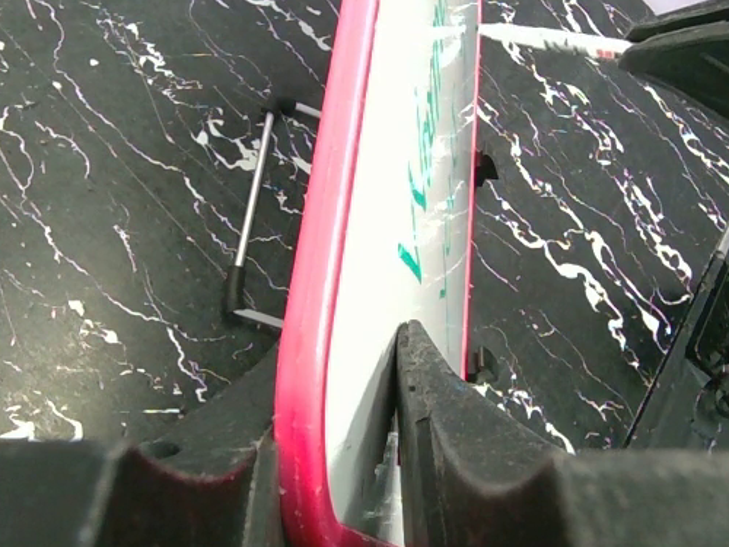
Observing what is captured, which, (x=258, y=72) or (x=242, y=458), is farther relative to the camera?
(x=258, y=72)

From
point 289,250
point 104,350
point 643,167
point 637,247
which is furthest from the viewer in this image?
point 643,167

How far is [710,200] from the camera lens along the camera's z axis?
603mm

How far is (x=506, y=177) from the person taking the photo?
48.0 cm

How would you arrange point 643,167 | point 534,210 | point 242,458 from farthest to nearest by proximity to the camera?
point 643,167 > point 534,210 > point 242,458

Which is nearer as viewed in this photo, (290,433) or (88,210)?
(290,433)

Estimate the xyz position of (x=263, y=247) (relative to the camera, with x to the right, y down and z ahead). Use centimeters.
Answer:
(-5.9, -1.5, 36.5)

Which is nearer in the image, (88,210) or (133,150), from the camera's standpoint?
(88,210)

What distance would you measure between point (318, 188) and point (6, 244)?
0.269m

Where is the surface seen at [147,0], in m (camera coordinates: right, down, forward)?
(-0.135, -0.170, 0.385)

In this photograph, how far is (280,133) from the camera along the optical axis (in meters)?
0.398

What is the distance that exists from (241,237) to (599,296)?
282 mm

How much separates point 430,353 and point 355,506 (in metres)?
0.030

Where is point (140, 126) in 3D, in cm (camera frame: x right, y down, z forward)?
(-12.7, -8.4, 35.5)

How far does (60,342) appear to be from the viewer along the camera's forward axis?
30.0 centimetres

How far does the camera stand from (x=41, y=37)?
0.345 meters

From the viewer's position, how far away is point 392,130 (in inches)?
4.78

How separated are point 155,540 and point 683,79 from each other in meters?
0.323

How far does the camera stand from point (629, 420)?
455mm

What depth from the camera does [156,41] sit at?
37.8 cm

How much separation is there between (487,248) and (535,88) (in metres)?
0.176

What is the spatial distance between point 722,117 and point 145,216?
0.985ft

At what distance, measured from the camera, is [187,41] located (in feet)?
1.276
